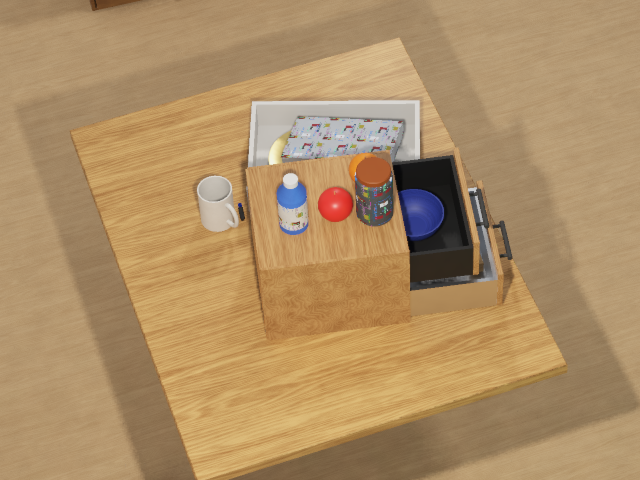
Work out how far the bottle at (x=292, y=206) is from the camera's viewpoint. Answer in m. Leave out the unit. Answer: 4.32
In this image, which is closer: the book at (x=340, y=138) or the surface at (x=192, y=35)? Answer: book at (x=340, y=138)
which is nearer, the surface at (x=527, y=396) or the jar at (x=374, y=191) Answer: jar at (x=374, y=191)
